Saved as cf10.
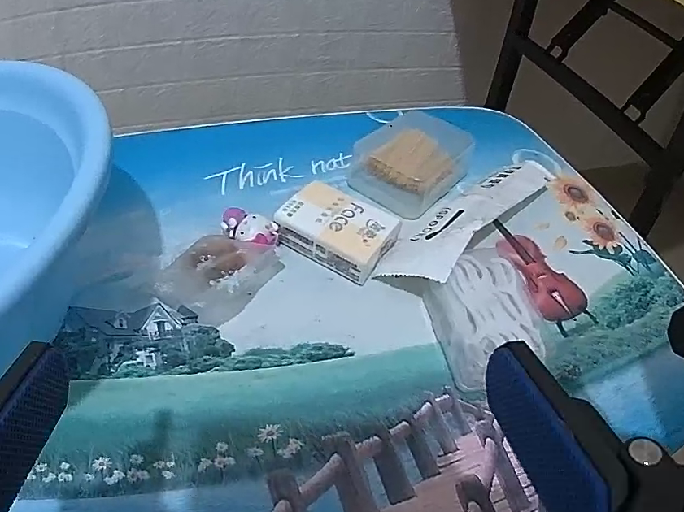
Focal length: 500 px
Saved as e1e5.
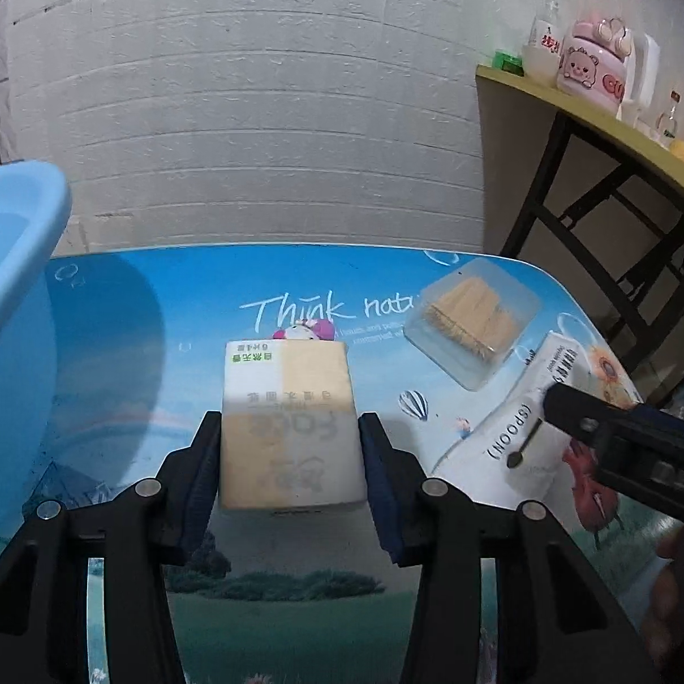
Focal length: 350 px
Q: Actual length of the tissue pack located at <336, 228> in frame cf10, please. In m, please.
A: 0.065 m.
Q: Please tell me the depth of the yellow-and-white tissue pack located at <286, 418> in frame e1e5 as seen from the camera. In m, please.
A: 0.111 m.
